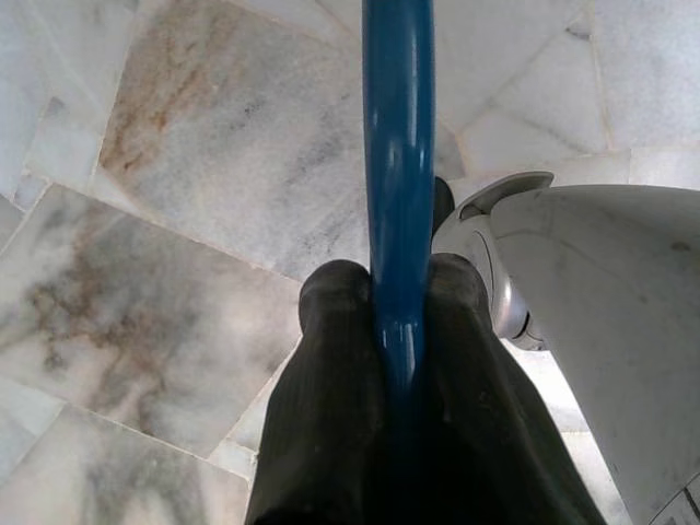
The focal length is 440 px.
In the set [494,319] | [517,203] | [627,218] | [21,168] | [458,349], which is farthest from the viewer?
[21,168]

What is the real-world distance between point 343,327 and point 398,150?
0.099ft

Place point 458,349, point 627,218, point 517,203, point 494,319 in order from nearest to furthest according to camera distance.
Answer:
point 458,349
point 627,218
point 517,203
point 494,319

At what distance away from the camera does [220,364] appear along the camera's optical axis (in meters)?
0.671

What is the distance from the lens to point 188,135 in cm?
61.3

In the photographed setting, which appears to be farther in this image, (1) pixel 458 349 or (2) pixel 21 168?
(2) pixel 21 168

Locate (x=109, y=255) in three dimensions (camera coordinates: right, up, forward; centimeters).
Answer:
(-36.2, 1.6, 65.4)

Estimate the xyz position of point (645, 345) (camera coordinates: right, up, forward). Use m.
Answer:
(0.083, -0.022, 0.122)

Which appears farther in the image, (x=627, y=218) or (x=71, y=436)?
(x=71, y=436)

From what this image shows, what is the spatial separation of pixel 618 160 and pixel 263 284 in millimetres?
523

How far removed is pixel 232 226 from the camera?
63.3 cm

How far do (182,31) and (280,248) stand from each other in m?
0.328

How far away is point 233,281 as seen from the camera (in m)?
0.647

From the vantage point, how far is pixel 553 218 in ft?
0.613

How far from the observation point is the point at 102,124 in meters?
0.620

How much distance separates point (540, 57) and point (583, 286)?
521 millimetres

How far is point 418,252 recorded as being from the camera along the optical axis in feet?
0.241

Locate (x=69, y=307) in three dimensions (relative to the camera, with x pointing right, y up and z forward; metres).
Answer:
(-0.435, -0.065, 0.672)

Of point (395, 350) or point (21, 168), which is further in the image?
point (21, 168)

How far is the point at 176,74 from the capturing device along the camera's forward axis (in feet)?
1.972

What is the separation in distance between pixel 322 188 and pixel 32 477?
0.676 metres

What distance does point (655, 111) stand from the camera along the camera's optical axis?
0.576 meters

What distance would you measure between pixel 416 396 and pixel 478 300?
0.080 feet
